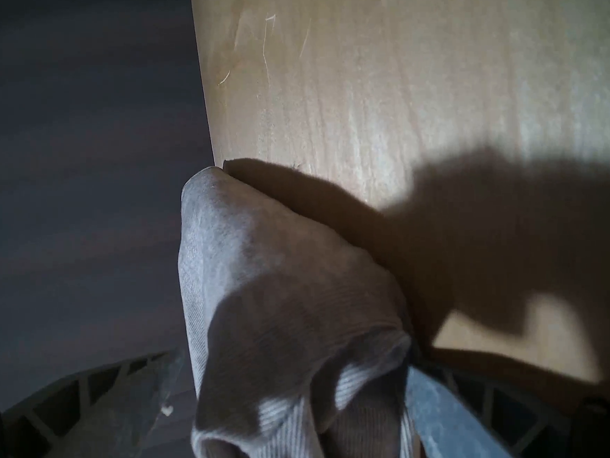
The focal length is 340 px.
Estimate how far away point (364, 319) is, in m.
0.087
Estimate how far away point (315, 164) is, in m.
0.149
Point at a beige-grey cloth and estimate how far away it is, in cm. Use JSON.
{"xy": [306, 441], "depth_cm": 8.6}
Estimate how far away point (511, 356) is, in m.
0.079
